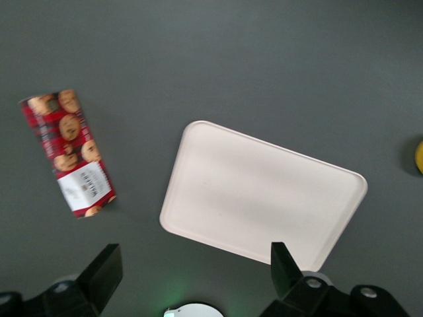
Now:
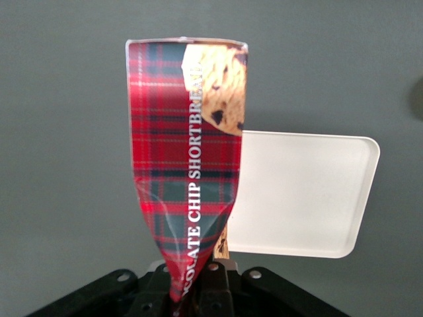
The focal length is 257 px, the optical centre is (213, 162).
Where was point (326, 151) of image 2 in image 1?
[320, 177]
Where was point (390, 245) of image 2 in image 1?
[352, 275]
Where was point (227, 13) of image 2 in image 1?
[267, 30]
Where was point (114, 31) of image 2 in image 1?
[159, 14]
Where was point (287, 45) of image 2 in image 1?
[312, 73]
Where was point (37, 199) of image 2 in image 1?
[33, 152]
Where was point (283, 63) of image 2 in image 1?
[305, 88]
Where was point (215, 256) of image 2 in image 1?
moved
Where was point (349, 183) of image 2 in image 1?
[332, 211]
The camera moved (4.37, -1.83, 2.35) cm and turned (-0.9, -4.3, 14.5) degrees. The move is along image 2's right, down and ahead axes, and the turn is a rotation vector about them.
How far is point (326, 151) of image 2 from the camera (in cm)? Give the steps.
Match in image 1: (320, 177)
Lens distortion: small
With the camera's turn undone = (320, 177) rotated by (0.9, 4.3, -14.5) degrees = (343, 143)
Parallax in x = 343 − 326 = 17 px
Pixels from centre = 343 − 213 = 130 px
Depth = (focal length × move right − pixels from centre × move ahead) ÷ parallax = (257 × 4.37 − 130 × 2.35) ÷ 17 = (1123.09 − 305.5) ÷ 17 = 817.59 ÷ 17 = 48.1 cm
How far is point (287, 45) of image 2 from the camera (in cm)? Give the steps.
Match in image 1: (312, 73)
Lens distortion: small
With the camera's turn undone = (312, 73) rotated by (0.9, 4.3, -14.5) degrees = (308, 41)
Parallax in x = 308 − 287 = 21 px
Pixels from centre = 308 − 213 = 95 px
Depth = (focal length × move right − pixels from centre × move ahead) ÷ parallax = (257 × 4.37 − 95 × 2.35) ÷ 21 = (1123.09 − 223.25) ÷ 21 = 899.84 ÷ 21 = 42.8 cm
